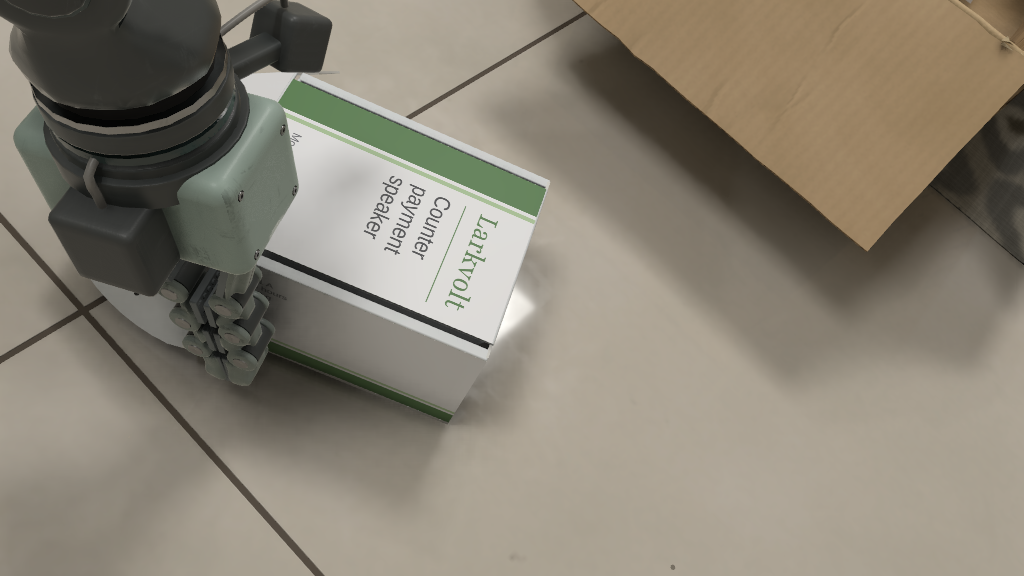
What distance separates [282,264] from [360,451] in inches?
4.68

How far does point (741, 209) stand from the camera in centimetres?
66.3

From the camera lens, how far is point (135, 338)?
479 mm

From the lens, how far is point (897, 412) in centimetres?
61.0

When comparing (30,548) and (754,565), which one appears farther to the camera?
(754,565)

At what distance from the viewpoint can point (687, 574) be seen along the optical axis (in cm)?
50.5

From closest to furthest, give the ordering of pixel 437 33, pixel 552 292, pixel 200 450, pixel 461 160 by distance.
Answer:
pixel 200 450 → pixel 461 160 → pixel 552 292 → pixel 437 33

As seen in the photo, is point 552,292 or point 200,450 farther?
point 552,292

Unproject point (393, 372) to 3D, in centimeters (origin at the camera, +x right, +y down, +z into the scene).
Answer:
(-6.4, 4.5, 47.5)

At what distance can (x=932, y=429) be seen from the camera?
611mm

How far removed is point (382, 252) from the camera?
0.45 m

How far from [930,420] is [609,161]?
29.0 centimetres

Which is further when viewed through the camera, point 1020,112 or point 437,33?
point 1020,112

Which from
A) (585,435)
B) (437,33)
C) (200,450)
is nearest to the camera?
(200,450)

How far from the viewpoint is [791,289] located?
2.092ft

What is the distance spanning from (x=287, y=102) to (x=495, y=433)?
0.719 feet

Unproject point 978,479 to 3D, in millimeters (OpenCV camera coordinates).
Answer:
(318, 131, 601)

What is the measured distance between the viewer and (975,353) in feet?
2.17

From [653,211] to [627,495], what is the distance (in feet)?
0.71

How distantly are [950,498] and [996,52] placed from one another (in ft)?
0.95

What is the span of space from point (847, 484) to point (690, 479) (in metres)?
0.11

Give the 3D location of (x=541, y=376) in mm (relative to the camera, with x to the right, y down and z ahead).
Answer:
(18, 54, 541)

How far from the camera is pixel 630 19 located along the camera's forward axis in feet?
1.89
